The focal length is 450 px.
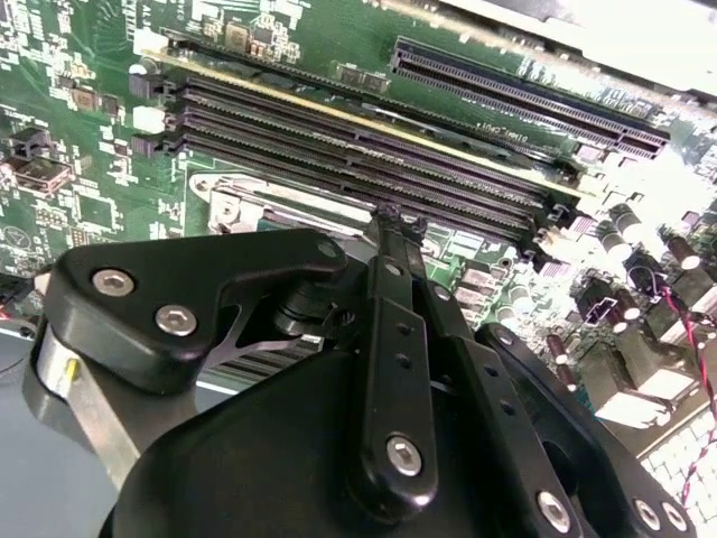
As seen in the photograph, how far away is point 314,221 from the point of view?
17.4 centimetres

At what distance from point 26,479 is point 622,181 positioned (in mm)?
266

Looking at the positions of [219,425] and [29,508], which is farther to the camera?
[29,508]

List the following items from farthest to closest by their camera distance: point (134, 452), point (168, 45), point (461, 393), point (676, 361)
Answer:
1. point (676, 361)
2. point (168, 45)
3. point (461, 393)
4. point (134, 452)

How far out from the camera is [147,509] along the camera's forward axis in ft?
0.162

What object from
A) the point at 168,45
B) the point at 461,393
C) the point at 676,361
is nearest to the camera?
the point at 461,393

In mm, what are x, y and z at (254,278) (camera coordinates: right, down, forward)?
(-21, 2, 91)

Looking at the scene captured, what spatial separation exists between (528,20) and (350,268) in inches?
2.72

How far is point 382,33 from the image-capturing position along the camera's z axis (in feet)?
0.445

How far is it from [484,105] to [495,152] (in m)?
0.023

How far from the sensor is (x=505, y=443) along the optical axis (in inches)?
2.85

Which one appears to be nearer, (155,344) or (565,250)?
(155,344)

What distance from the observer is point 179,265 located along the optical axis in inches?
3.25

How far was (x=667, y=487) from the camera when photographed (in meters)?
0.176

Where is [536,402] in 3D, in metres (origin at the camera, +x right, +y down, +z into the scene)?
(0.042, 0.032, 0.102)

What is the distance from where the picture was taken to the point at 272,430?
0.065m

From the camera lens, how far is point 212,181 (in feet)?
0.561

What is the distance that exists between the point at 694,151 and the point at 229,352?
0.160 meters

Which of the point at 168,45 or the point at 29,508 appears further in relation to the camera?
the point at 29,508

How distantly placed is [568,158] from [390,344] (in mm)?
109

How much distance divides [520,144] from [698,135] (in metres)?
0.056

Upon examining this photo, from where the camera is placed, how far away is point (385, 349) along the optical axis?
0.082m

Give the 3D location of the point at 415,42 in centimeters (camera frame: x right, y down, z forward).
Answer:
(1.8, -6.9, 13.6)
